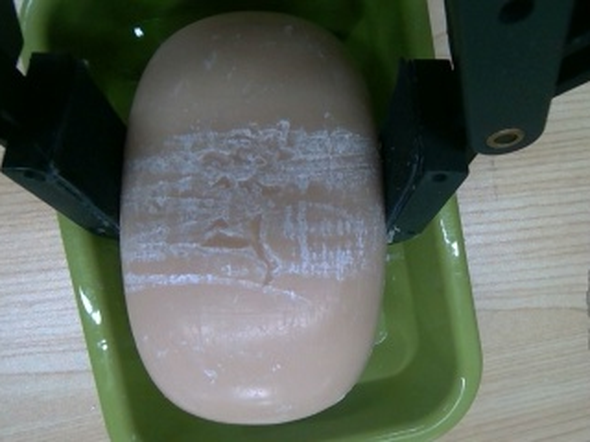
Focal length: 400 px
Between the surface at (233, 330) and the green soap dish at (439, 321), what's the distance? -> 0.061 m
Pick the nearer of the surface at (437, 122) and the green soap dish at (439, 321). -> the surface at (437, 122)
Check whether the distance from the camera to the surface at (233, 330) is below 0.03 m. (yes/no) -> no
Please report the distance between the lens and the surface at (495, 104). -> 0.059 m
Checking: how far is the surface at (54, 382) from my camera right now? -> 0.129 m
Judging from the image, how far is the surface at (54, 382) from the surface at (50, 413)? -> 0.011 m
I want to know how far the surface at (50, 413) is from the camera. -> 0.130 m
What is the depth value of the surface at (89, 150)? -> 0.073 m
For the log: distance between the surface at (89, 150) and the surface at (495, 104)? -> 0.069 m
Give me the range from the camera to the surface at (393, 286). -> 0.111 m
